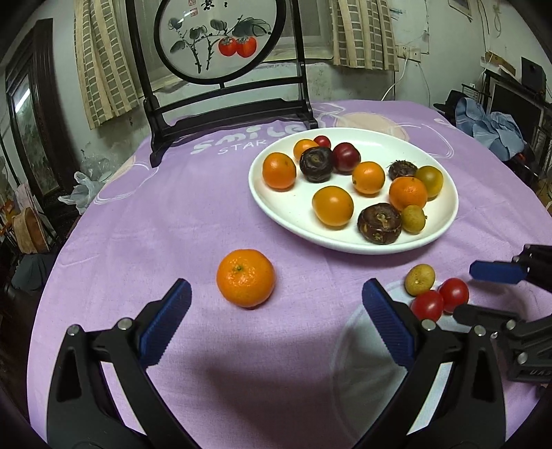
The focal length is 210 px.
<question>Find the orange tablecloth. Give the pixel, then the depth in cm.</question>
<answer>I don't see an orange tablecloth.</answer>
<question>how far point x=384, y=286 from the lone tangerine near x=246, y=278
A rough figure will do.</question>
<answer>~11 cm</answer>
